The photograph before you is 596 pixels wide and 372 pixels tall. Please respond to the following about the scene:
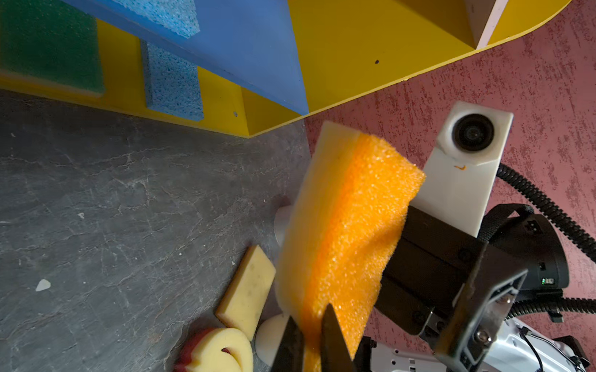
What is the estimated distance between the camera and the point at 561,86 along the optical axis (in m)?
0.52

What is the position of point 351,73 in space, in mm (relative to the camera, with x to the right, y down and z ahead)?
(88, -169, 386)

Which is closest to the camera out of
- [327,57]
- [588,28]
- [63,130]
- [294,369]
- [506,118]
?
[294,369]

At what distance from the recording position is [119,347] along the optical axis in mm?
259

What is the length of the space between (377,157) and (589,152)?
757mm

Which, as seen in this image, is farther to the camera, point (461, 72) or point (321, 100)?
point (461, 72)

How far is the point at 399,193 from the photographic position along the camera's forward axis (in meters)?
0.10

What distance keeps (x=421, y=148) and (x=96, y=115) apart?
68.4cm

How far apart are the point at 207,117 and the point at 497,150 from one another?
14.95 inches

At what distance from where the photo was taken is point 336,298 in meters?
0.09

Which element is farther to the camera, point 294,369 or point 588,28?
point 588,28

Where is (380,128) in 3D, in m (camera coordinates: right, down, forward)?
(0.248, -0.159, 0.714)

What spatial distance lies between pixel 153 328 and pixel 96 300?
0.07 m

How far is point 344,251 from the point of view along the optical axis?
0.274ft

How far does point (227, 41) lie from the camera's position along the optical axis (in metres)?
0.26

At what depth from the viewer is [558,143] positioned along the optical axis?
0.53 metres

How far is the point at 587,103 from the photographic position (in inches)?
19.79

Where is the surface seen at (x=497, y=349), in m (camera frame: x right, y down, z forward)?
(0.224, 0.172, 0.268)

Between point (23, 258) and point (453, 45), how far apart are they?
50.2 cm

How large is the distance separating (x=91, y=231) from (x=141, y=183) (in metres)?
0.07

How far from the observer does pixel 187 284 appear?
33.3 cm

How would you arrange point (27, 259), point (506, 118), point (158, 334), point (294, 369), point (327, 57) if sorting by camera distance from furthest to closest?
point (327, 57) > point (158, 334) > point (27, 259) > point (506, 118) > point (294, 369)
